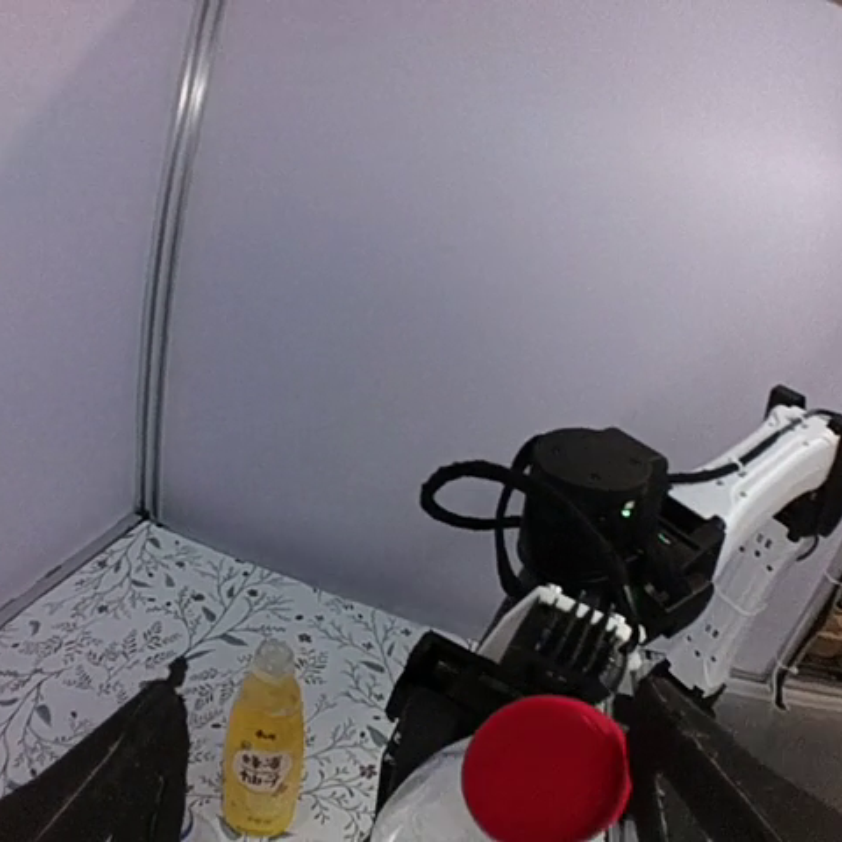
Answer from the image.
Operator: what correction lines the end effector up with the yellow bottle? horizontal and vertical
Use centimetres.
Robot: 11.0 cm to the left, 32.2 cm down
Operator: In a straight line, how far is the red cap seen at (x=546, y=776) from the fingertips? Use centimetres.
Robot: 3.3 cm
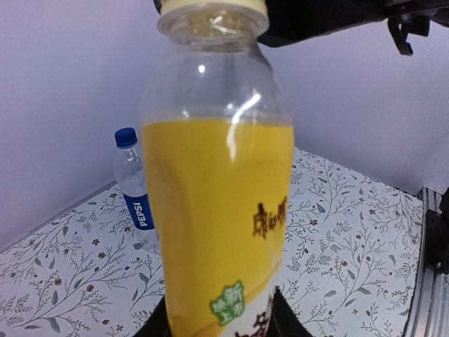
Operator: In a straight line, how far is the bottle seen at (x=128, y=165) from the fingertips? Use centimetres.
Robot: 26.7 cm
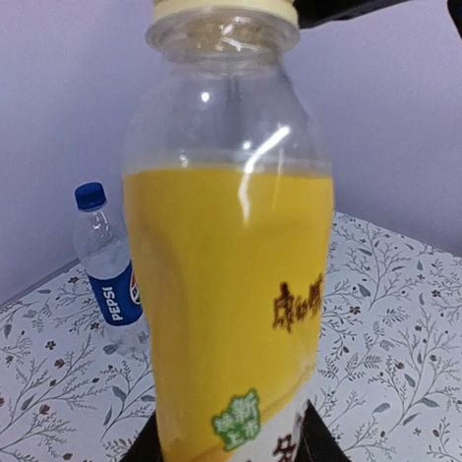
Operator: In a straight line, how far is the cap seen at (x=89, y=194) from the fingertips? Use centimetres.
Robot: 26.8 cm
